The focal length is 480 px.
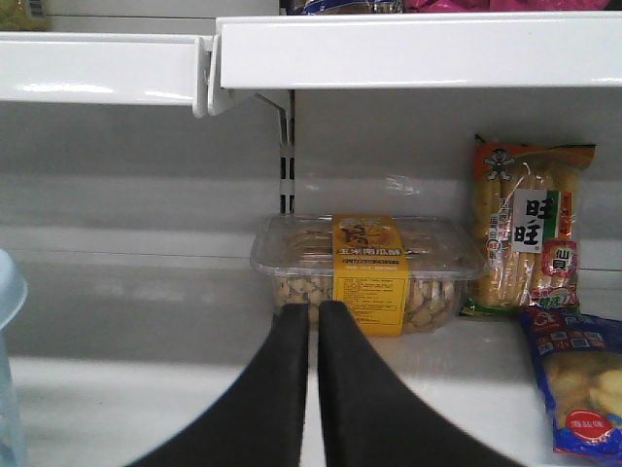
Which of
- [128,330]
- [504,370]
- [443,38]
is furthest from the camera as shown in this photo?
[128,330]

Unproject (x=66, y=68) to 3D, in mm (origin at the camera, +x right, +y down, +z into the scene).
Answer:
(-112, -69, 220)

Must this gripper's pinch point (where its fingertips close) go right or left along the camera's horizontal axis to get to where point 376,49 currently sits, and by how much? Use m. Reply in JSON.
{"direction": "right", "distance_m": 0.027}

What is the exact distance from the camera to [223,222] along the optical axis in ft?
2.05

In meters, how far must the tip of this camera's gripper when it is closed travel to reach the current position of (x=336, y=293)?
0.35

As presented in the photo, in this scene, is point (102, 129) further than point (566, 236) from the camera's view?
Yes

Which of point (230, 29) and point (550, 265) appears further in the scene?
point (550, 265)

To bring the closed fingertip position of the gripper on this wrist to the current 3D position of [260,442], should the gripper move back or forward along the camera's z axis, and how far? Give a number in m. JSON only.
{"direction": "back", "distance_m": 0.058}

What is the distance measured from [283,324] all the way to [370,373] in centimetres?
2.5

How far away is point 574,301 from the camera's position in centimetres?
52.5

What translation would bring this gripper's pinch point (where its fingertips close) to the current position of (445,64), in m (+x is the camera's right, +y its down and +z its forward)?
(0.055, -0.093, 0.076)

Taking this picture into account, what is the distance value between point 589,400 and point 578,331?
0.314 ft

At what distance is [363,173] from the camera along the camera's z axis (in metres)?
0.59

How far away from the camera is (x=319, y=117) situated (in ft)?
1.87

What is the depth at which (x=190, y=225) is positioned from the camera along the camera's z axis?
2.061 feet

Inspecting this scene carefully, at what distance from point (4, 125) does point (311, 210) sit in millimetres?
398

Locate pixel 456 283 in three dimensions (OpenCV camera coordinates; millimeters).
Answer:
(146, 65, 480)

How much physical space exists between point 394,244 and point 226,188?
23.1 cm

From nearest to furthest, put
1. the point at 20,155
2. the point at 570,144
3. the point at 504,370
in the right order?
the point at 504,370, the point at 570,144, the point at 20,155

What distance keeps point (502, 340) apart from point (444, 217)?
16.3 centimetres

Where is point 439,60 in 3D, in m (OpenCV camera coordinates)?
(0.053, -0.065, 0.196)

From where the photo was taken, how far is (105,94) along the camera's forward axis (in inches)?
8.62

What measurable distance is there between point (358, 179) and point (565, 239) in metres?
0.24

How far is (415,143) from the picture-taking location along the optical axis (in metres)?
0.57

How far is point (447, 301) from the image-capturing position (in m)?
0.49

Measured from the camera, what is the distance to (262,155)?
1.937ft

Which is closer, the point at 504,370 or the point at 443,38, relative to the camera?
the point at 443,38
